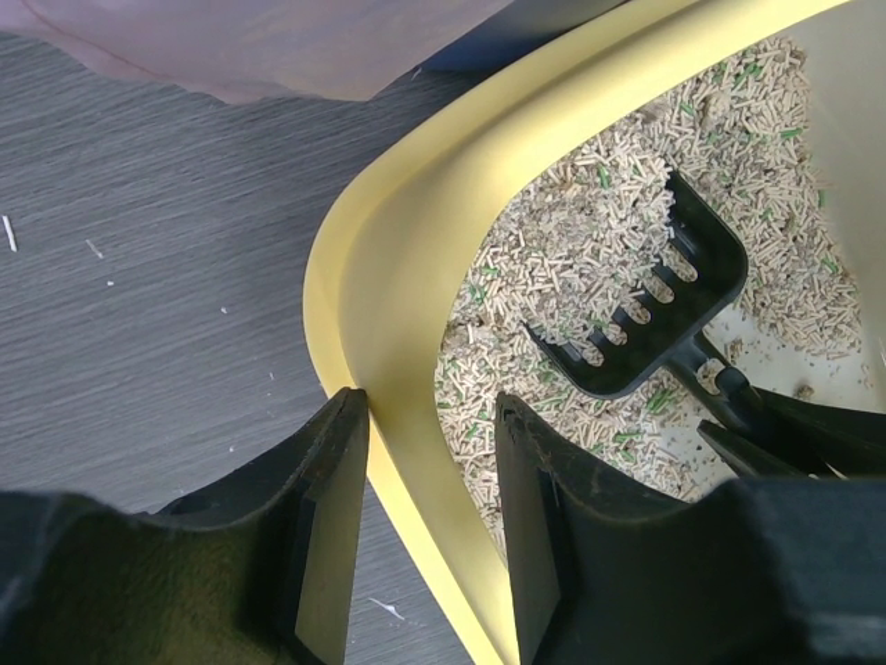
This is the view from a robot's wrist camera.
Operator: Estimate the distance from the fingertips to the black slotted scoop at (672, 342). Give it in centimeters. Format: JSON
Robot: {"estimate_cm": 14.9}
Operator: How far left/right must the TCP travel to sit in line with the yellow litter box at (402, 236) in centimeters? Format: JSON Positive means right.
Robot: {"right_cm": -0.7}
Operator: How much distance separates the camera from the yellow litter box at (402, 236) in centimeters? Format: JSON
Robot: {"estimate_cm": 13.9}
